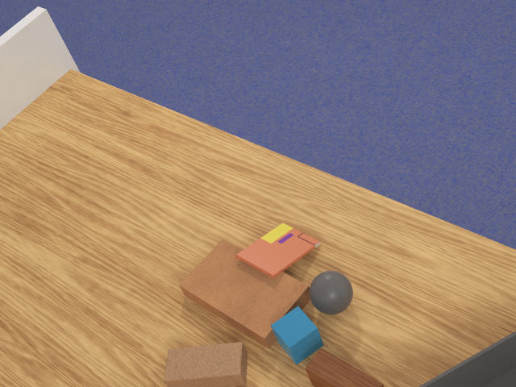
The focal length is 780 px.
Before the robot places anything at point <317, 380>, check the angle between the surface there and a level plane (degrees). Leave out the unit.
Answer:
89
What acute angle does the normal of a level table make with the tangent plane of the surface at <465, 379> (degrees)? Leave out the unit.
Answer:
0
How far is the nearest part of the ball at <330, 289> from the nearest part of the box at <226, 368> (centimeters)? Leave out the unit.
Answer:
7.7
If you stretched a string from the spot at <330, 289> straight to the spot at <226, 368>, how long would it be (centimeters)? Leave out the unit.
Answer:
12.4
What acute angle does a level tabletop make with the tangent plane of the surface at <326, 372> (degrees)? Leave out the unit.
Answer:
0
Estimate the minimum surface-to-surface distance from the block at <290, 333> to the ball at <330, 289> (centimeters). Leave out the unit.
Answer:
1.4
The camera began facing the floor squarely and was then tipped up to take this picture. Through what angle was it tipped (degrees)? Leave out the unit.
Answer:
44
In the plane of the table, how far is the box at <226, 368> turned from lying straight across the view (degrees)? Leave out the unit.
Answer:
2
